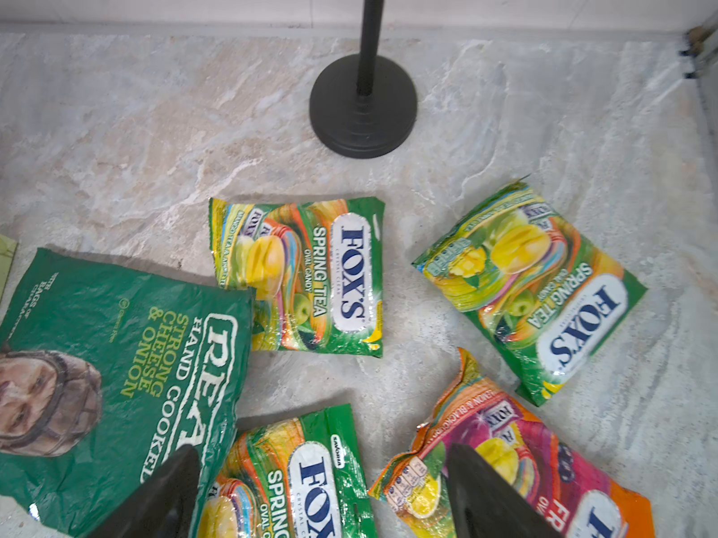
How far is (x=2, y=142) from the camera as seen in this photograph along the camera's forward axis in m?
0.300

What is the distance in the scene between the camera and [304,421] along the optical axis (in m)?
0.238

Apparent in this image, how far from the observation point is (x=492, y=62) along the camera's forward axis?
374 millimetres

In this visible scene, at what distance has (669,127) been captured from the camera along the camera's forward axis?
36.4 centimetres

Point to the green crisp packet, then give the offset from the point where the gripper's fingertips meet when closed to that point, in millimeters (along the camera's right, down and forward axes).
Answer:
(101, 372), offset (-207, 26, 136)

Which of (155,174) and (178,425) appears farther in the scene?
(155,174)

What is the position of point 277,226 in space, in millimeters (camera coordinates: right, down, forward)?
(-72, -34, 256)

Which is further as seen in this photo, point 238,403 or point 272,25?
point 272,25

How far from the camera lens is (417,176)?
325mm

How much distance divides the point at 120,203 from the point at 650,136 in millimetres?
554

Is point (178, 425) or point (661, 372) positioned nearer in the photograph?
point (178, 425)

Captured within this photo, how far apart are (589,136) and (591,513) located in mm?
324

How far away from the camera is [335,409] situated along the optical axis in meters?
0.243

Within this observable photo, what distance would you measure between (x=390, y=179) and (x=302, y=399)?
21.9 centimetres

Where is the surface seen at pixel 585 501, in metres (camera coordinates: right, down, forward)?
(0.153, 0.148, 0.219)

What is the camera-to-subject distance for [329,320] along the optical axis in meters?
0.250

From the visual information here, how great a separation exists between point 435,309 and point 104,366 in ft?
0.964

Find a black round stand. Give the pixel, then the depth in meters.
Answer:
[363,107], 0.321 meters

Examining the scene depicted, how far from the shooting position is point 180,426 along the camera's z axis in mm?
216
